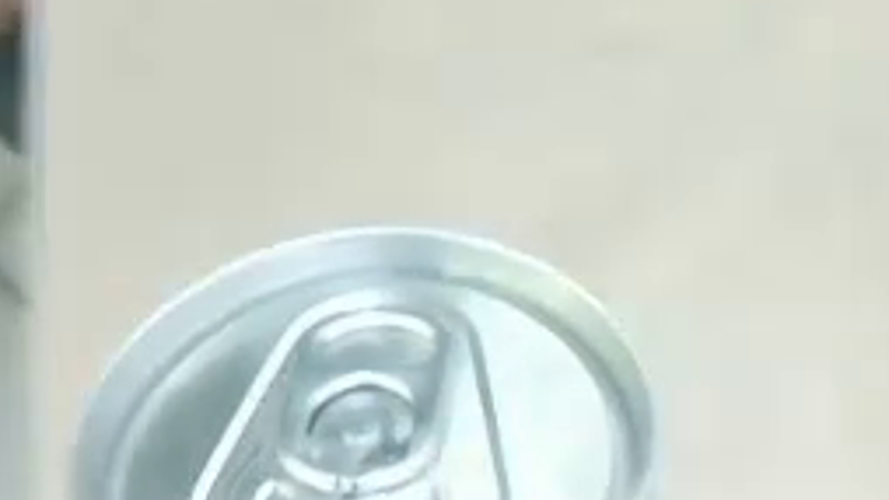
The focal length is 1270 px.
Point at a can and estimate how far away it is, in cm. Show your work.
Pixel: (365, 480)
Opposite edges: (78, 477), (648, 490)
Size in pixels = √((648 − 78)² + (490 − 477)²) = 570 px
Physical size ≈ 5.0 cm
Distance = focal length × physical size ÷ size in pixels = 1270 × 5.0 ÷ 570 = 11.1 cm
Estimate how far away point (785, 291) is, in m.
0.345
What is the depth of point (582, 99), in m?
0.380
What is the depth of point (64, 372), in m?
0.381
